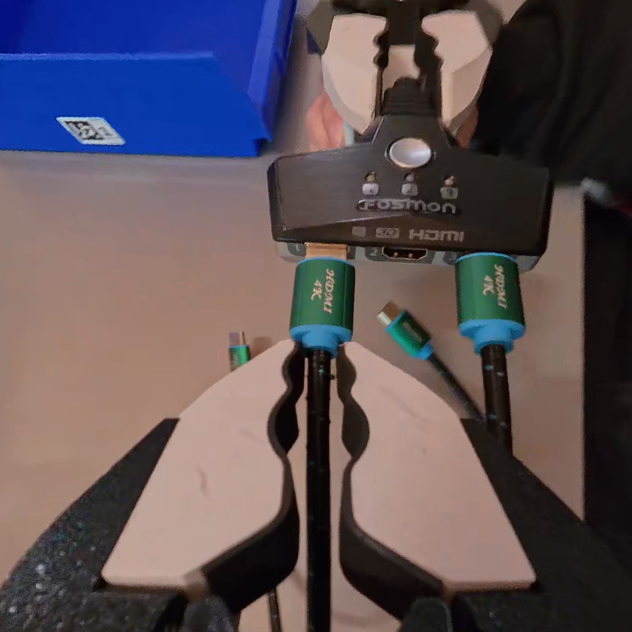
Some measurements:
In camera coordinates, point (19, 113) has a depth of 36.1 cm.
Measured from the camera, point (90, 151) is 40.2 cm away.
Point (150, 209) appears at a camera distance of 37.9 cm.
Of the two, point (321, 214) and point (48, 236), the one nearest the camera is point (321, 214).
